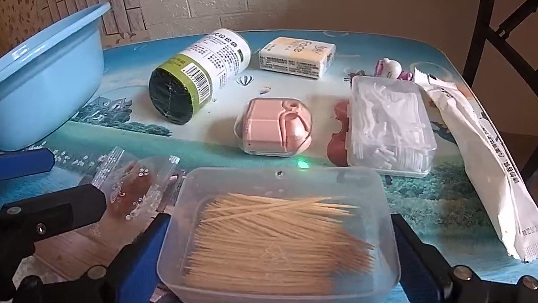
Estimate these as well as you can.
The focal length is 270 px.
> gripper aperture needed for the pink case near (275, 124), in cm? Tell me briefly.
Measured across, the pink case near (275, 124) comes to 4.2 cm.
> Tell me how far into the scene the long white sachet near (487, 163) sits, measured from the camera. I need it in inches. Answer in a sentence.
From where the picture was taken, the long white sachet near (487, 163) is about 5.0 in away.
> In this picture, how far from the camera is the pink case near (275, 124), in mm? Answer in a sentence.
Measured from the camera, the pink case near (275, 124) is 159 mm away.
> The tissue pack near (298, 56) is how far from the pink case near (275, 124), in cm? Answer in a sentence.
The distance of the pink case near (275, 124) from the tissue pack near (298, 56) is about 10.6 cm.
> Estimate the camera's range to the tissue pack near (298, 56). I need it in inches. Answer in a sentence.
The z-distance from the camera to the tissue pack near (298, 56) is 9.4 in.
